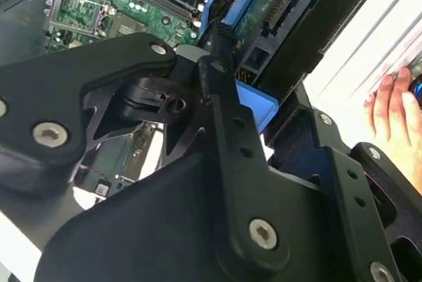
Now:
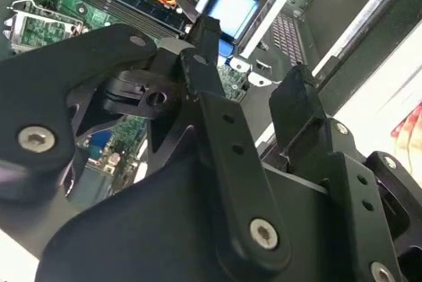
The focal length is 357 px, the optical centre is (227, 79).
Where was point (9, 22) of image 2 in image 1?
[49, 2]
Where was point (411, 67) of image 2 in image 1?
[389, 42]
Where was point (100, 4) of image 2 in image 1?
out of view
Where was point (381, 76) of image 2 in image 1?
[364, 50]
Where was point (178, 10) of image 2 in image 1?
out of view
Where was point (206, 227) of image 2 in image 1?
on the gripper
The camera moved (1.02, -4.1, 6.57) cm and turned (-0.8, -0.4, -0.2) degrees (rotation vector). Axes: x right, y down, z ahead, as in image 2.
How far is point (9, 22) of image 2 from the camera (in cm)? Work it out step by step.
In image 1: (49, 2)
Lens distortion: small
Corrected for the turn = (49, 2) rotated by (0.8, 0.4, 0.2) degrees = (52, -4)
Shift in x = 52 - 9 = 43 px
Pixels from centre = 52 - 227 = -175 px
Depth = (focal length * move right - pixels from centre * move ahead) / shift = (357 * 1.02 - (-175) * 6.57) / 43 = (364.14 - (-1149.75)) / 43 = 1513.89 / 43 = 35.2 cm
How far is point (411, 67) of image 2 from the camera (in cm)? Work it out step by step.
In image 1: (389, 42)
Lens distortion: small
Corrected for the turn = (389, 42) rotated by (0.8, 0.4, 0.2) degrees = (392, 37)
Shift in y = 37 - 67 = -30 px
Pixels from centre = 37 - 79 = -42 px
Depth = (focal length * move down - pixels from centre * move ahead) / shift = (357 * (-4.1) - (-42) * 6.57) / (-30) = (-1463.7 - (-275.94)) / (-30) = -1187.76 / (-30) = 39.6 cm
